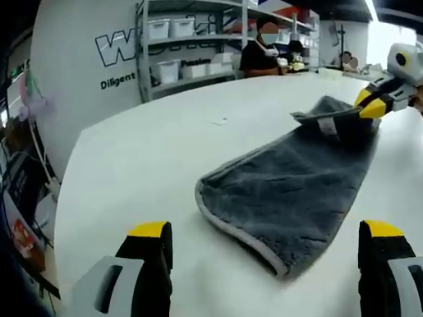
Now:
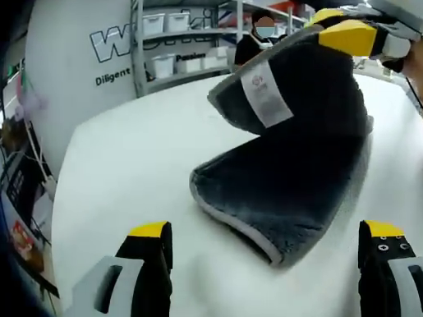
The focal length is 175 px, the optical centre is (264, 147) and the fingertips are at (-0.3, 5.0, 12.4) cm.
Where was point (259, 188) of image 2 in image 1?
[265, 200]
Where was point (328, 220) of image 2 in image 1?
[333, 231]
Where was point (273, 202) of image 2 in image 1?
[279, 214]
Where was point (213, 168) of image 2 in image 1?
[220, 178]
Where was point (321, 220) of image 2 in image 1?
[327, 232]
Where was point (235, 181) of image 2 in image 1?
[241, 193]
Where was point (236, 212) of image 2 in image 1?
[242, 224]
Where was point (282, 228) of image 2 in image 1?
[289, 241]
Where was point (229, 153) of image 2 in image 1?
[236, 163]
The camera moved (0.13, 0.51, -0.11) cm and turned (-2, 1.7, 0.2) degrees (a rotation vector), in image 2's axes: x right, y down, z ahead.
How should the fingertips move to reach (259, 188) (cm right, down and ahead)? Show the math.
In image 1: (265, 200)
Lens distortion: small
Corrected for the turn = (265, 200) rotated by (2, -1.7, -0.2) degrees = (260, 193)
Disparity in y = 193 − 188 = 5 px, too small to triangulate
Depth by eye ≈ 18.2 cm
Right of the camera ≈ -0.6 cm
Down from the camera ≈ 4.4 cm
From the fingertips = (right, down, depth) − fingertips = (-0.6, 4.4, 18.2) − (-0.3, 5.0, 12.4) = (-0.3, -0.6, 5.8) cm
Between the fingers? no
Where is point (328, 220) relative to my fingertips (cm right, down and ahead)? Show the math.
In image 1: (333, 231)
Lens distortion: too large to triangulate
Depth by eye ≈ 15.3 cm
Right of the camera ≈ 6.3 cm
Down from the camera ≈ 7.2 cm
From the fingertips = (right, down, depth) − fingertips = (6.3, 7.2, 15.3) − (-0.3, 5.0, 12.4) = (6.6, 2.2, 2.9) cm
Between the fingers? no
